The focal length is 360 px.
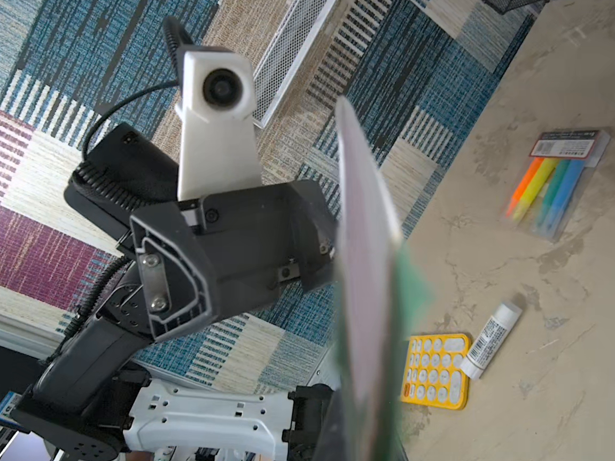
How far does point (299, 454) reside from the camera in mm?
459

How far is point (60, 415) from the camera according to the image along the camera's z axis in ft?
1.419

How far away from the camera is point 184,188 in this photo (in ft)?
0.731

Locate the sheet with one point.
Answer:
(362, 231)

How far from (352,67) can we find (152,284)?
59.7 centimetres

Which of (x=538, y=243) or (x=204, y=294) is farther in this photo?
(x=538, y=243)

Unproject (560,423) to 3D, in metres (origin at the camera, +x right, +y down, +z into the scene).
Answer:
(0.235, 0.167, 0.318)

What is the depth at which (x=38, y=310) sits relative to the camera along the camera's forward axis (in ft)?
2.441

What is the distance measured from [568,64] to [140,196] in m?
0.595

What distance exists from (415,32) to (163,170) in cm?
59.0

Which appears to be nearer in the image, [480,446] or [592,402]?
[592,402]

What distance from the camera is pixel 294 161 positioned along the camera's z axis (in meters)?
0.714

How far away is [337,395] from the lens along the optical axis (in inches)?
3.59

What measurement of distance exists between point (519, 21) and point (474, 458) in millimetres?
744

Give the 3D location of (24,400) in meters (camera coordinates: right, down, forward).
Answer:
(-0.285, 0.160, 0.423)

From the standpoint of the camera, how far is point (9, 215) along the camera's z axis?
69.1cm

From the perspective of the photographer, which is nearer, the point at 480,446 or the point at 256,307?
the point at 256,307

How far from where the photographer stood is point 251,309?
22.7 cm
